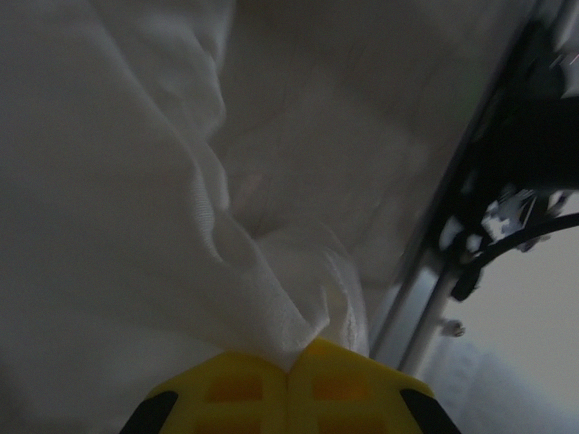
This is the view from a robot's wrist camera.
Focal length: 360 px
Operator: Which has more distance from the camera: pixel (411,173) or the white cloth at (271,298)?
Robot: pixel (411,173)
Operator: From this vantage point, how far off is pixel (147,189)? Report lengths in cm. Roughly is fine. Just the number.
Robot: 11
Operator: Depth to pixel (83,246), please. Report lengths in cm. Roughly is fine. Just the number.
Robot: 11
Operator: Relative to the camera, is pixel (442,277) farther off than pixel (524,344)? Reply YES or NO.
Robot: NO
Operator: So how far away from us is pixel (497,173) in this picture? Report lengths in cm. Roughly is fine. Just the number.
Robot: 23
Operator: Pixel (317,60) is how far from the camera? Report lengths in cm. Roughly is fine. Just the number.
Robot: 16
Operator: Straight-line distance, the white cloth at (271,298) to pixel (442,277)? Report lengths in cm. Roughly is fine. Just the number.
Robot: 18
